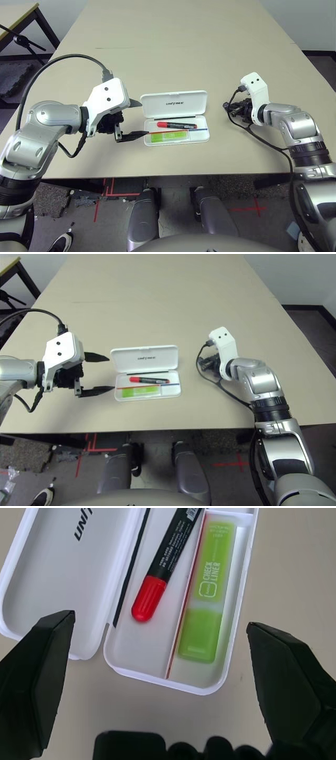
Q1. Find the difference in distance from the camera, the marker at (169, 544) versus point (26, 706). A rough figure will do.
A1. ~15 centimeters

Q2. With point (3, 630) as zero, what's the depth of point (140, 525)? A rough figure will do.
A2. ~9 centimeters

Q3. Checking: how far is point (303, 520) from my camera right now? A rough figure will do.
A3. ~24 centimeters

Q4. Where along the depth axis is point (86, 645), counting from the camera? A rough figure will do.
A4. ~21 centimeters

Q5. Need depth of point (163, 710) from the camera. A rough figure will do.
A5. ~21 centimeters

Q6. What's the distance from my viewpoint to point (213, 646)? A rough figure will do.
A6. ~21 centimeters

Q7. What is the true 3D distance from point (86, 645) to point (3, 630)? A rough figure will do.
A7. ~7 centimeters

